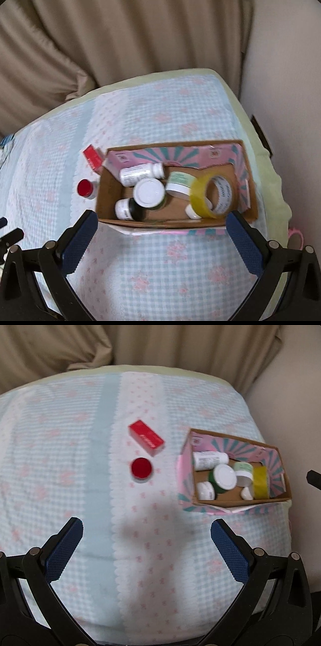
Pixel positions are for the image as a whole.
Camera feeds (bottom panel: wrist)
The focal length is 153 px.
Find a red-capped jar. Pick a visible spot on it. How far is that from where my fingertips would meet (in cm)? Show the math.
Where the fingertips would meet: pixel (147, 516), depth ~ 13.1 cm
Red-capped jar: pixel (141, 468), depth ~ 35.1 cm
Forward = object depth - fingertip depth = 35.1 - 13.1 = 22.0 cm
Right of the fingertips ~ -1.5 cm
Down from the fingertips ~ -5.5 cm
Straight-line distance = sqrt(forward**2 + right**2 + down**2) = sqrt(22.0**2 + (-1.5)**2 + (-5.5)**2) = 22.7 cm
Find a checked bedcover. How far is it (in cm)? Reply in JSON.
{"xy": [48, 473], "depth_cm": 35.7}
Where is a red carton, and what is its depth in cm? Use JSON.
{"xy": [146, 438], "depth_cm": 38.2}
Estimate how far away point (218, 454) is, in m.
0.363
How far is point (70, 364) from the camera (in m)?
0.583
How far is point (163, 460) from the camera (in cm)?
40.4
